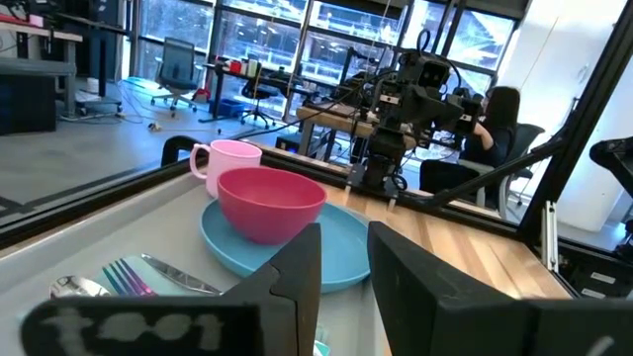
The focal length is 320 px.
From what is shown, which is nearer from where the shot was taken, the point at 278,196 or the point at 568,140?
the point at 278,196

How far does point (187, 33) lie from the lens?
201.17 inches

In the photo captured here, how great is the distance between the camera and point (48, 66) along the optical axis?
119.85 inches

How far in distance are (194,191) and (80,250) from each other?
0.224m

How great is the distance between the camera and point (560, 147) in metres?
0.640

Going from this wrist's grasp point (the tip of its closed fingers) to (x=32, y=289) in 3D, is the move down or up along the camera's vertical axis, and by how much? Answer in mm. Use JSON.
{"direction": "down", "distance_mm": 80}

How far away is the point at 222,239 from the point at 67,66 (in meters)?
3.953

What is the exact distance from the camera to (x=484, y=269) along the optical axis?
21.70 inches

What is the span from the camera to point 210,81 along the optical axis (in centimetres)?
534.4

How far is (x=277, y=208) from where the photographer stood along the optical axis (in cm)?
37.5

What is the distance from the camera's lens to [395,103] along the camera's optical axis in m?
0.538

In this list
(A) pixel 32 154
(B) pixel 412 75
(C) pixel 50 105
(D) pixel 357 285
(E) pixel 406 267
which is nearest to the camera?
(E) pixel 406 267

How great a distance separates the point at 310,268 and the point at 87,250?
0.388 m

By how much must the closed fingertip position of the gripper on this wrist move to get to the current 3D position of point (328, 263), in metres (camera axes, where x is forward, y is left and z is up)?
(0.333, -0.004, -0.095)

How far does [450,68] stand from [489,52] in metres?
4.017

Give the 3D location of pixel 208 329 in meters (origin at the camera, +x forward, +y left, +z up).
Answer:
(0.035, 0.012, -0.016)

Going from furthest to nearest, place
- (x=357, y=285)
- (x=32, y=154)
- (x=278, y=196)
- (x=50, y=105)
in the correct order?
(x=50, y=105), (x=32, y=154), (x=278, y=196), (x=357, y=285)

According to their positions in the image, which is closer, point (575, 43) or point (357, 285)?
point (357, 285)

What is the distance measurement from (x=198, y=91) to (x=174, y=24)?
3.592 ft

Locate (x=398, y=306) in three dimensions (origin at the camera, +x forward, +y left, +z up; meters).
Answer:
(0.077, -0.019, -0.030)

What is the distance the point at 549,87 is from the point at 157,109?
5.041 metres

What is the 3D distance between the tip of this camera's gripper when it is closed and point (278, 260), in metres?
0.040

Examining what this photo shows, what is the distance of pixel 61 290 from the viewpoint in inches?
10.68

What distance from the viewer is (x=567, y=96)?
3125mm

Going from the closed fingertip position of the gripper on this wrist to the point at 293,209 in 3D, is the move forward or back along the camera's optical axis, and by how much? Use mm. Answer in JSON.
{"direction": "forward", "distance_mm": 274}

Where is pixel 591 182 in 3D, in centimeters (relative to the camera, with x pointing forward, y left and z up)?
(326.6, -282.0, -1.6)

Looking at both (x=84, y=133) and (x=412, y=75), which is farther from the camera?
(x=84, y=133)
